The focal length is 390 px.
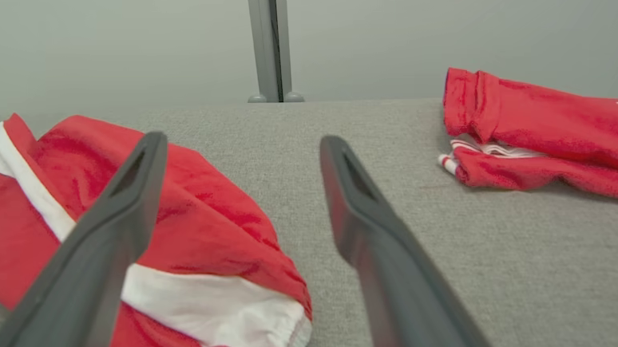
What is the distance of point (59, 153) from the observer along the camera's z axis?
0.783ft

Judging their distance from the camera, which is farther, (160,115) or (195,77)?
(195,77)

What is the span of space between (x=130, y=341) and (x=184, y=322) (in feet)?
0.083

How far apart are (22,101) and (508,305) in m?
0.946

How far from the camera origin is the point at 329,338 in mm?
209

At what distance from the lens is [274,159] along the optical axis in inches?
13.08

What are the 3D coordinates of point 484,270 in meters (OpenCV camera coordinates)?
(0.096, 0.053, 0.242)

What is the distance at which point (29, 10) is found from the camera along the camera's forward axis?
25.58 inches

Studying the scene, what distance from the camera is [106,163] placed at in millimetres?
223

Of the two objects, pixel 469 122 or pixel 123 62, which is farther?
pixel 123 62

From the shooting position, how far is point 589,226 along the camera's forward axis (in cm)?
27.0

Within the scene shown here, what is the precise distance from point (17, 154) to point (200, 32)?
0.509 m

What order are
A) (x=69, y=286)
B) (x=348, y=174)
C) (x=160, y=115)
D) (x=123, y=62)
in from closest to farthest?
(x=69, y=286) < (x=348, y=174) < (x=160, y=115) < (x=123, y=62)

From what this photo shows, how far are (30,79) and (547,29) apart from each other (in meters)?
0.977

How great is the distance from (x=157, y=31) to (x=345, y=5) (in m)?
0.343

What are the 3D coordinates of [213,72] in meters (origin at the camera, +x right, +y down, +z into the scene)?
(-0.182, -0.194, 0.713)

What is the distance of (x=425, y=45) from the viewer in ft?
2.196

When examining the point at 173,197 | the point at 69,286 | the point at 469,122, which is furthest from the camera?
the point at 469,122

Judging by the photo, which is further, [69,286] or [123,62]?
[123,62]

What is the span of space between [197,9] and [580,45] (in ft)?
2.065

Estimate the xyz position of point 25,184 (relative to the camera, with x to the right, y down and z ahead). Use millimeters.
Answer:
(-166, 8, 209)

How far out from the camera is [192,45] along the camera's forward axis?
0.682 m

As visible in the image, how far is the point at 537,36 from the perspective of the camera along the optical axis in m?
0.652
